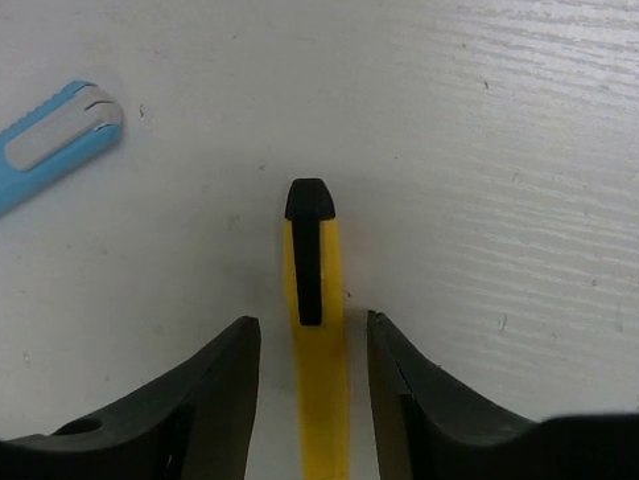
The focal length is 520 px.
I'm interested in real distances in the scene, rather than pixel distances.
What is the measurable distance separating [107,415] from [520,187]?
0.110 meters

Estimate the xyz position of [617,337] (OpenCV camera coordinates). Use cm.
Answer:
(8.1, 2.6, 13.7)

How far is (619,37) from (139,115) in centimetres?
12.9

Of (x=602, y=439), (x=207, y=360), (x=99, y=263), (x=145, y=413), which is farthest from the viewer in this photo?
(x=99, y=263)

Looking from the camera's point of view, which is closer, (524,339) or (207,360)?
(207,360)

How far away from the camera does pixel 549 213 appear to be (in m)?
0.136

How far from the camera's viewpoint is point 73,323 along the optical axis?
170 millimetres

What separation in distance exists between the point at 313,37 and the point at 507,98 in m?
0.053

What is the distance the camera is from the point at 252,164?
0.491 feet

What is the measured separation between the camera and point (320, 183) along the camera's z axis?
14.2cm

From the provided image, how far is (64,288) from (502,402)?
0.459ft

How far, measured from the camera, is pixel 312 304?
14.4 centimetres

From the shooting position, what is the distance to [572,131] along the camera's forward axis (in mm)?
132

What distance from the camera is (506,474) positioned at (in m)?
0.040

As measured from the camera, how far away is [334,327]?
0.483 ft

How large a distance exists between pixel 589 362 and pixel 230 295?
0.104 meters

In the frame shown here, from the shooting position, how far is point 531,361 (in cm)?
14.3

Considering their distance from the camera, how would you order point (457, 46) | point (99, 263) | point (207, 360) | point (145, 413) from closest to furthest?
1. point (145, 413)
2. point (207, 360)
3. point (457, 46)
4. point (99, 263)

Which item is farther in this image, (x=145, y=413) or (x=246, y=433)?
(x=246, y=433)

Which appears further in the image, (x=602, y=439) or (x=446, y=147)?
(x=446, y=147)

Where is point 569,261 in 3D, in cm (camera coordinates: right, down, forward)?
(6.7, 0.6, 13.7)

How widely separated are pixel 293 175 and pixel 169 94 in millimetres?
43

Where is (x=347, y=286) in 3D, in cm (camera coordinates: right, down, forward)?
(0.8, 1.3, 15.0)
